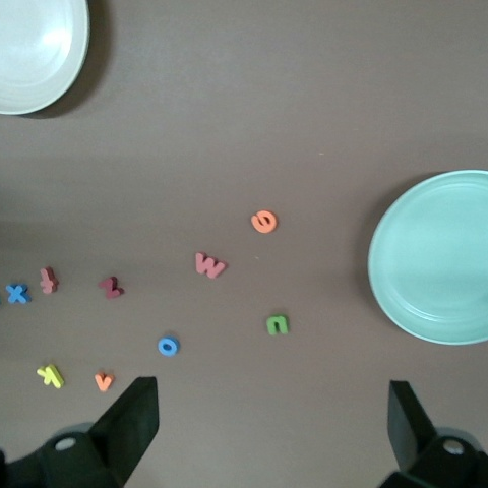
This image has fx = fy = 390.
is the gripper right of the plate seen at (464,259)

No

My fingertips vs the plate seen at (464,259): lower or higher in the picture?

Lower.

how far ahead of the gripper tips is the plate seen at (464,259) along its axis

0.277 m.

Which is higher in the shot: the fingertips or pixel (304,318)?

Pixel (304,318).

